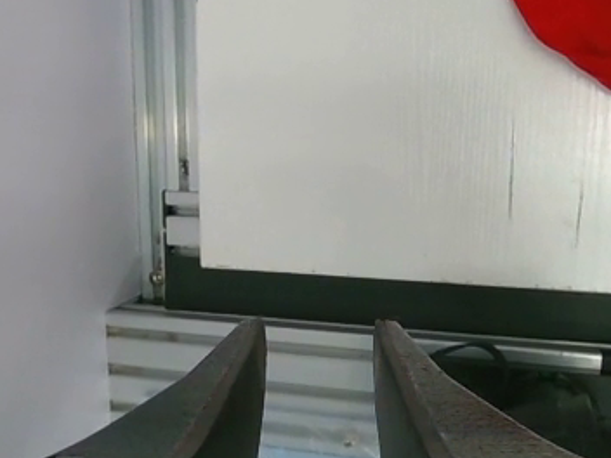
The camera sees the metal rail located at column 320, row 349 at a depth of 46.8 centimeters.
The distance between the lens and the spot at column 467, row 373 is 43.3 centimeters.
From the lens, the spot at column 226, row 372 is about 10.9 centimeters away.
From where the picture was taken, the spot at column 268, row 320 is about 48.8 centimeters away.
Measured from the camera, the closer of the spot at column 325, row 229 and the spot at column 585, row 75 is the spot at column 585, row 75.
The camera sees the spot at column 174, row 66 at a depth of 49.3 centimeters.
